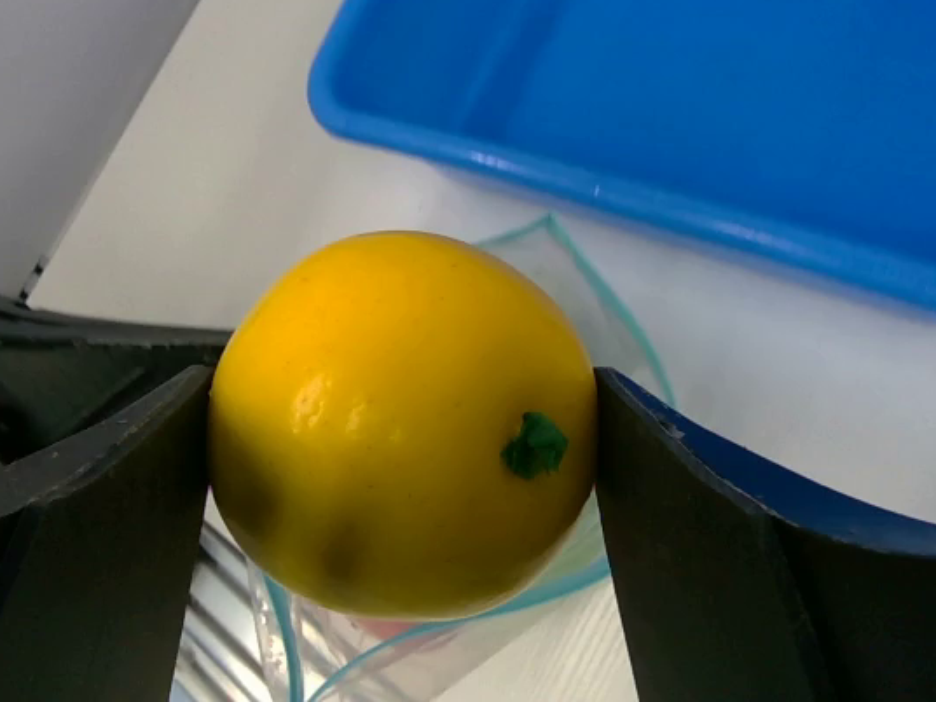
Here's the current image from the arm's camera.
Seen from the camera, the yellow fruit lies at a depth of 11.1 centimeters.
The estimated width of the yellow fruit is 7.2 centimeters.
